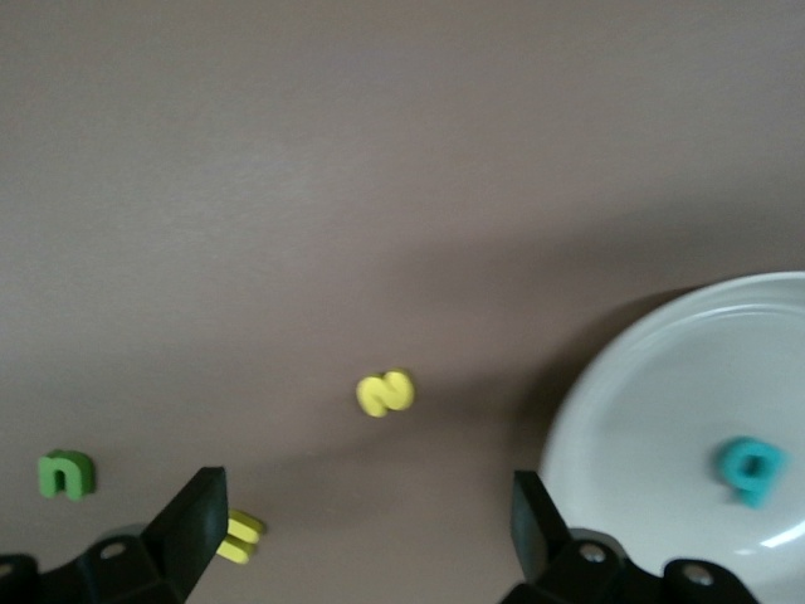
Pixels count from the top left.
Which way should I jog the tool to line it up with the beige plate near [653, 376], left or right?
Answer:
right
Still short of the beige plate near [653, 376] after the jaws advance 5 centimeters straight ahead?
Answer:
Yes.
